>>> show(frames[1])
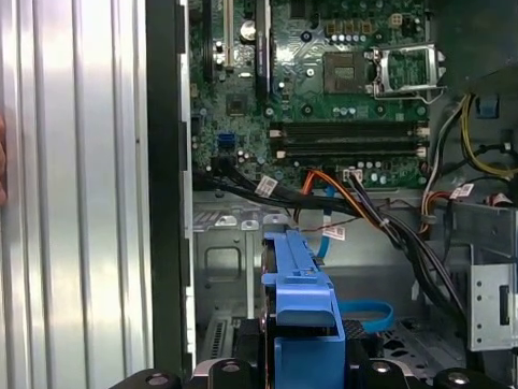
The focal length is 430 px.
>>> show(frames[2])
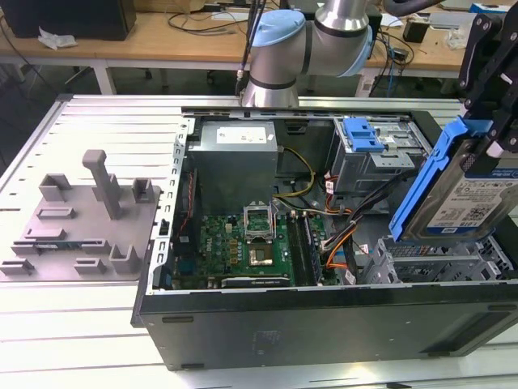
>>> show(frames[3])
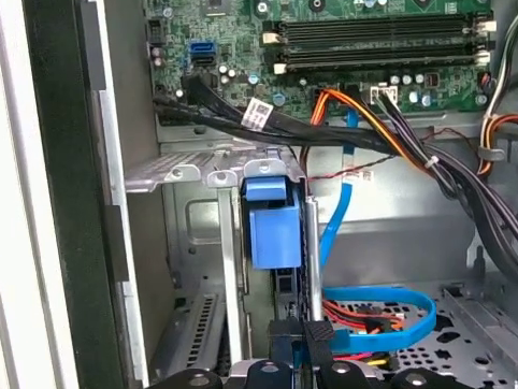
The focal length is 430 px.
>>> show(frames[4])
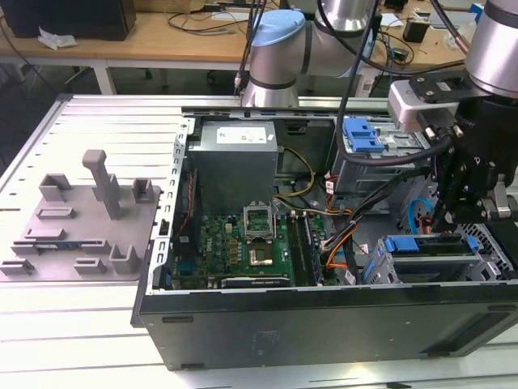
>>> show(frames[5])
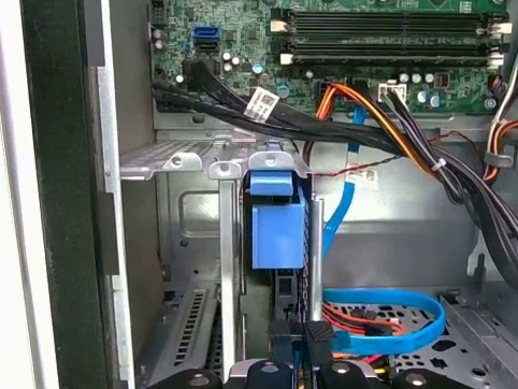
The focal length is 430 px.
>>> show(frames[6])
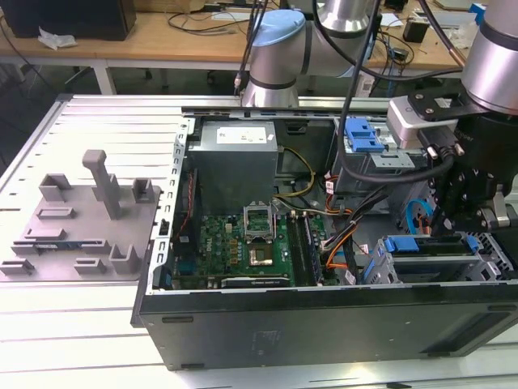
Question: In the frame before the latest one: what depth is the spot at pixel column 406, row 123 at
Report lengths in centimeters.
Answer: 25.4 cm.

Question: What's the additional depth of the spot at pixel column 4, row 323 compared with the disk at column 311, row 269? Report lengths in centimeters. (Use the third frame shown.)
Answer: 17.1 cm.

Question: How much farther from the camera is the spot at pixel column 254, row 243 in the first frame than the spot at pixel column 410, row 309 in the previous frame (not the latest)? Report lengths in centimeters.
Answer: 11.2 cm.

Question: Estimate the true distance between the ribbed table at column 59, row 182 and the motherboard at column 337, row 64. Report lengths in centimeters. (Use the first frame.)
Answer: 31.3 cm.

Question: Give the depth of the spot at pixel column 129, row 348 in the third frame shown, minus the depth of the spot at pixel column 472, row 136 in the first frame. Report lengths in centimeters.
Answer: -26.4 cm.

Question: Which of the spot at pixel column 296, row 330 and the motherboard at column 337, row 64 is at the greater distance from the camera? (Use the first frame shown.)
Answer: The motherboard at column 337, row 64.

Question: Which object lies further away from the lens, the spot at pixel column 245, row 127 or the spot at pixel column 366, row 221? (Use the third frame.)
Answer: The spot at pixel column 366, row 221.

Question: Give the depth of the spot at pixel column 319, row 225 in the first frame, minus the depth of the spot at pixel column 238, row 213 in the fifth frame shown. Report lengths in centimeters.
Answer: 21.8 cm.

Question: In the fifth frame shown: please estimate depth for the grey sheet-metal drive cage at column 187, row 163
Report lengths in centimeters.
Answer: 16.4 cm.

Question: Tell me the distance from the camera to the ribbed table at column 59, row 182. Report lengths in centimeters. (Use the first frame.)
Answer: 44.8 cm.

